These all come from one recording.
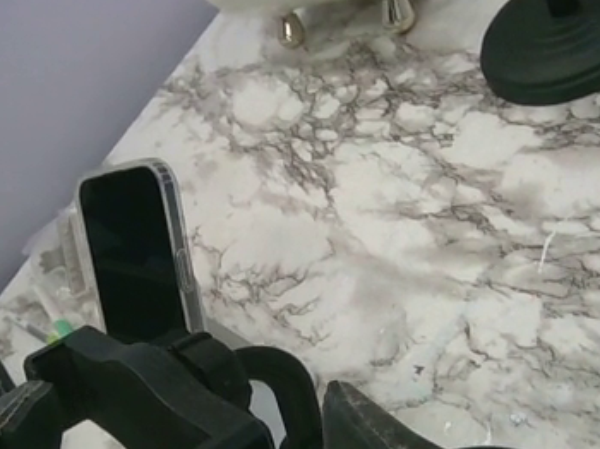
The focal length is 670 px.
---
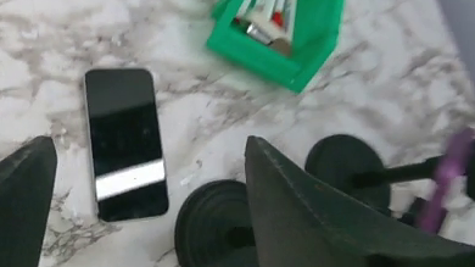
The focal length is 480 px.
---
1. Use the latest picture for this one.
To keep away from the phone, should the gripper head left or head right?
Right
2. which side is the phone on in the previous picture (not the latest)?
Left
